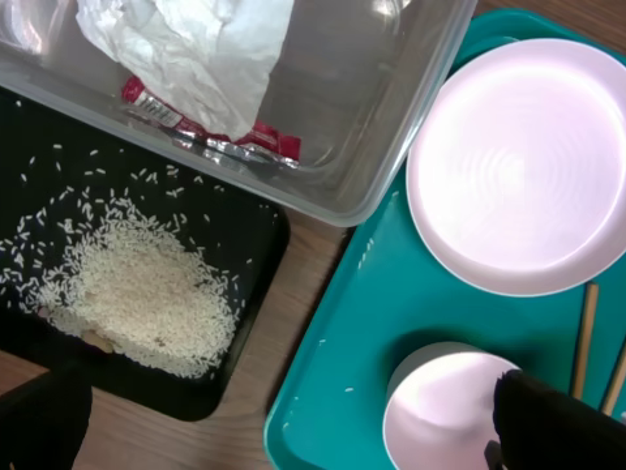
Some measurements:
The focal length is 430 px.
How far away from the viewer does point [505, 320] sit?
Looks like 14.0 inches.
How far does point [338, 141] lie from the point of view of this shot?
Looks like 12.9 inches.
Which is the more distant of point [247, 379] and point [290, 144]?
I think point [247, 379].
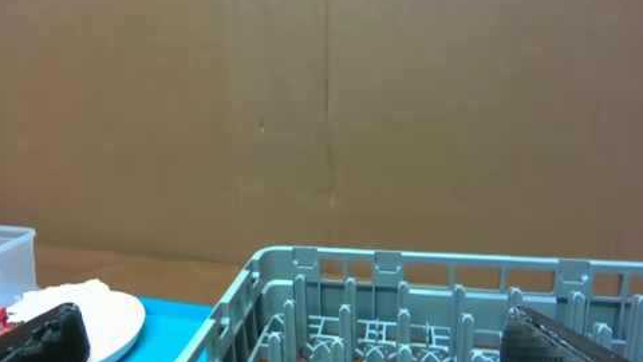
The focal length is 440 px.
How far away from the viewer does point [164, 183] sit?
Looks like 28.2 inches.
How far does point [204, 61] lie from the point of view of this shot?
Looks like 25.3 inches.
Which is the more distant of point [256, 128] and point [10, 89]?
I think point [10, 89].
